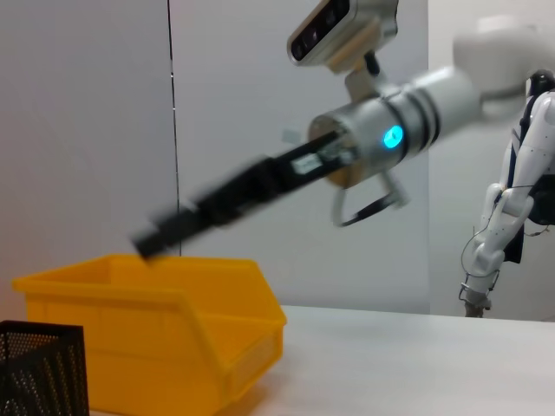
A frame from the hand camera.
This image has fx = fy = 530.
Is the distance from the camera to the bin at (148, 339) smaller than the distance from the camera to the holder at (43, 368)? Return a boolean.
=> false
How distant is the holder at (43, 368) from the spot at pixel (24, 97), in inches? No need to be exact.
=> around 13 inches
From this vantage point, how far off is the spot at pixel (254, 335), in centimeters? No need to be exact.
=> around 53 centimeters
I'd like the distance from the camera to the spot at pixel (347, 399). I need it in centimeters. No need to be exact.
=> around 49 centimeters
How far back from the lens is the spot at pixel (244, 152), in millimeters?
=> around 842 millimeters
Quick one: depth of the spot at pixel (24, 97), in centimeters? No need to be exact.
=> around 56 centimeters
